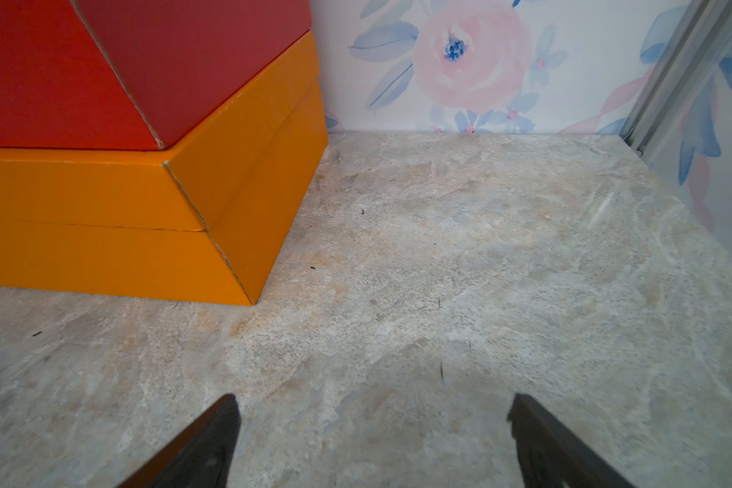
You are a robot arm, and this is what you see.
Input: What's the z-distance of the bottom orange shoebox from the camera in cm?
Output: 15.6cm from the camera.
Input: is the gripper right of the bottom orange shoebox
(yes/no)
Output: Yes.
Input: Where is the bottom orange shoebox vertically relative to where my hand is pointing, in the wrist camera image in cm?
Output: Shift 3.0cm up to line up.
